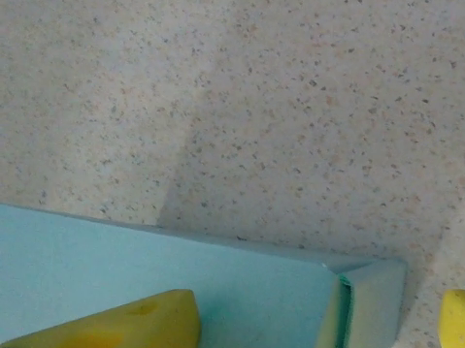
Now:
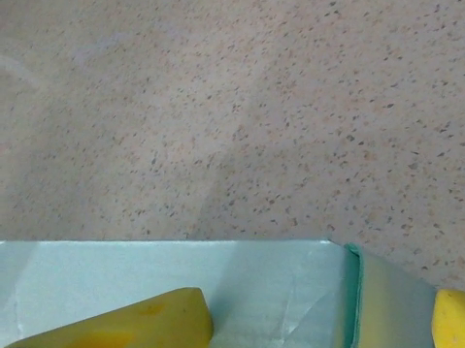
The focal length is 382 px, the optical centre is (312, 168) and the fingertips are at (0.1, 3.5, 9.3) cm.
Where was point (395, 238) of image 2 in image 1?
[356, 179]
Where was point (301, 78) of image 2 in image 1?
[261, 20]
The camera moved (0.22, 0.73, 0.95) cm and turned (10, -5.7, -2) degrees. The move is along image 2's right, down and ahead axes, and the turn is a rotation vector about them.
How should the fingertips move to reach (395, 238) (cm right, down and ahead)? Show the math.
In image 1: (356, 179)
Lens distortion: small, but there's too little parallax to triangulate reliably
Depth by eye ≈ 18.5 cm
Right of the camera = (x − centre x) × depth ÷ focal length = (395 − 312) × 18.5 ÷ 382 = 4.0 cm
Down from the camera = (y − centre y) × depth ÷ focal length = (238 − 168) × 18.5 ÷ 382 = 3.4 cm
From the fingertips = (right, down, depth) − fingertips = (4.0, 3.4, 18.5) − (0.1, 3.5, 9.3) = (3.9, -0.1, 9.2) cm
Is that point where the fingertips would close? no
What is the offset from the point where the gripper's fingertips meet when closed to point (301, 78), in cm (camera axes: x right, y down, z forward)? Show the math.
In image 1: (261, 20)
Lens distortion: small
Corrected for the turn = (261, 20) rotated by (-10, 5.7, 2) degrees = (305, 92)
Shift in y = 92 − 78 = 14 px
Pixels from centre = 92 − 168 = -76 px
Depth = (focal length × move down − pixels from centre × move ahead) ÷ shift = (382 × 0.73 − (-76) × 0.95) ÷ 14 = (278.86 − (-72.2)) ÷ 14 = 351.06 ÷ 14 = 25.1 cm
Right of the camera = (x − centre x) × depth ÷ focal length = (301 − 312) × 25.1 ÷ 382 = -0.7 cm
Down from the camera = (y − centre y) × depth ÷ focal length = (78 − 168) × 25.1 ÷ 382 = -5.9 cm
From the fingertips = (right, down, depth) − fingertips = (-0.7, -5.9, 25.1) − (0.1, 3.5, 9.3) = (-0.8, -9.4, 15.8) cm
Is that point where the fingertips would close? no
